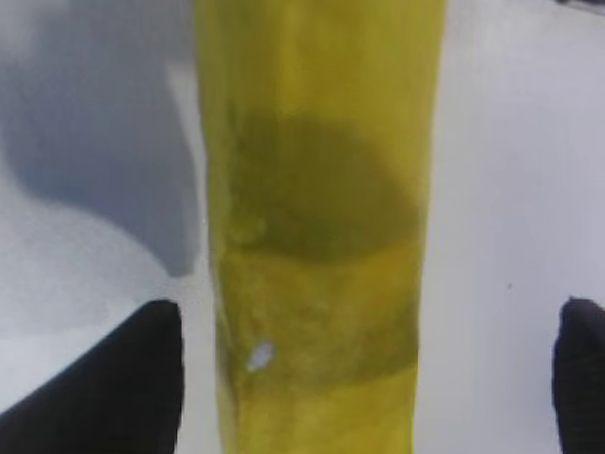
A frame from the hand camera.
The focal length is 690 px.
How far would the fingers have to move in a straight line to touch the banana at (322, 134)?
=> 1.8 in
